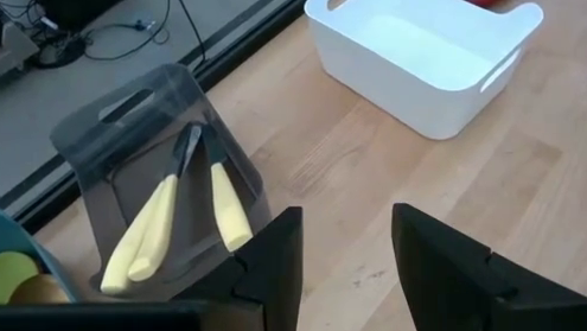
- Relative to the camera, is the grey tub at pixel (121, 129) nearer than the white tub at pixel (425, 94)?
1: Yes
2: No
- 2
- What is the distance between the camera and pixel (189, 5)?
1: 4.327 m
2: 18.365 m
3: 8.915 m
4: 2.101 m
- 4
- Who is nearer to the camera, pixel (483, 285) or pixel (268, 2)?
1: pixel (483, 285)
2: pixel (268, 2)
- 1
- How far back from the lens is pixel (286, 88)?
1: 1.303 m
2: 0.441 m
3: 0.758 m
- 2
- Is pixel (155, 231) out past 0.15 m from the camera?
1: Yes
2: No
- 1
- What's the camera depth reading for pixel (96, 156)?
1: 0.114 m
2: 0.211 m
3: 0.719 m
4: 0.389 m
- 4
